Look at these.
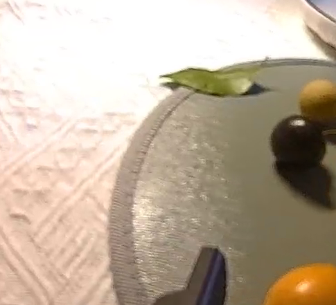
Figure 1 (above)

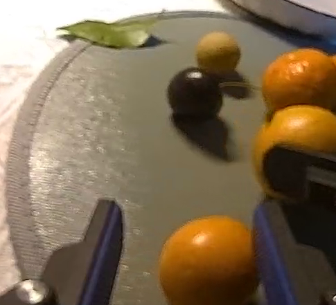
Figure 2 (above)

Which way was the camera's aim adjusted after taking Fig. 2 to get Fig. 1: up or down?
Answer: up
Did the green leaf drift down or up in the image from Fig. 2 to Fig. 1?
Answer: down
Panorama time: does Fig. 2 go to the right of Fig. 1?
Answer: yes
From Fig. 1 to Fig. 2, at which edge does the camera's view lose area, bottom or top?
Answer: top
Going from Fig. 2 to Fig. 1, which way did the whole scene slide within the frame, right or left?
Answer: right
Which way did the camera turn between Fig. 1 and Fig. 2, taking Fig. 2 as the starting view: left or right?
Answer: left
